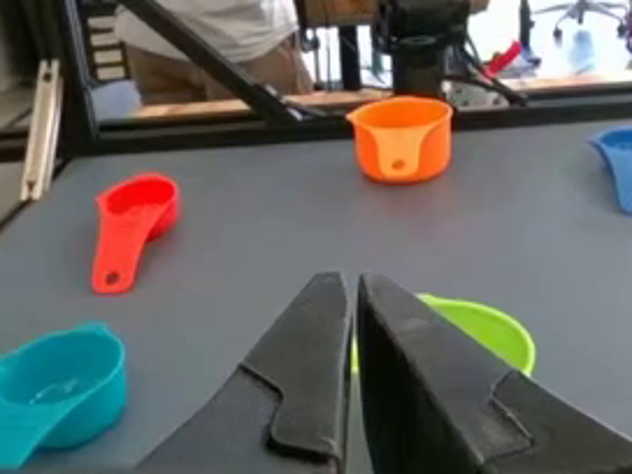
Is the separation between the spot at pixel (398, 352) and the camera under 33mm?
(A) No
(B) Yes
(A) No

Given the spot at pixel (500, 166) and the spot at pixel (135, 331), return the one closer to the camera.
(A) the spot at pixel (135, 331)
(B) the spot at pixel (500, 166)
(A) the spot at pixel (135, 331)

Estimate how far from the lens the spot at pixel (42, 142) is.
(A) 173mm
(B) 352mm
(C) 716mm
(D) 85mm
(C) 716mm

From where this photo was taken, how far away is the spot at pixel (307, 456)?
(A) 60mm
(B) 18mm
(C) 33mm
(A) 60mm

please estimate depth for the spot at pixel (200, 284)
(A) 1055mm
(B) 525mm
(B) 525mm

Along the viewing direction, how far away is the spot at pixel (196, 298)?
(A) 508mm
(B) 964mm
(A) 508mm

